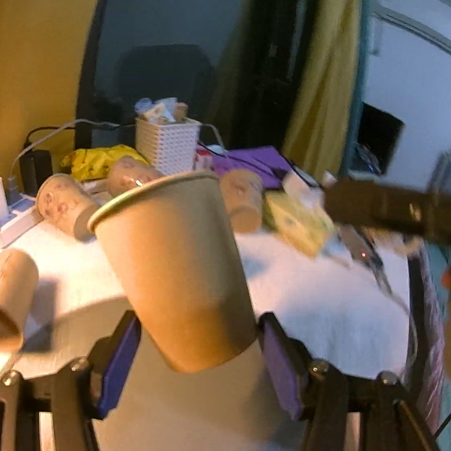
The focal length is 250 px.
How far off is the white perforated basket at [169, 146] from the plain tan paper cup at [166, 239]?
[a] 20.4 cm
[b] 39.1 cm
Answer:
b
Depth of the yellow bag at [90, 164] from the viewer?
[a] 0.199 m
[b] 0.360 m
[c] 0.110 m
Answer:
b
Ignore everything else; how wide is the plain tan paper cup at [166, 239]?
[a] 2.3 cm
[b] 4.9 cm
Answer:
b
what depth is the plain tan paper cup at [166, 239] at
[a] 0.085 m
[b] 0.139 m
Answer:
a
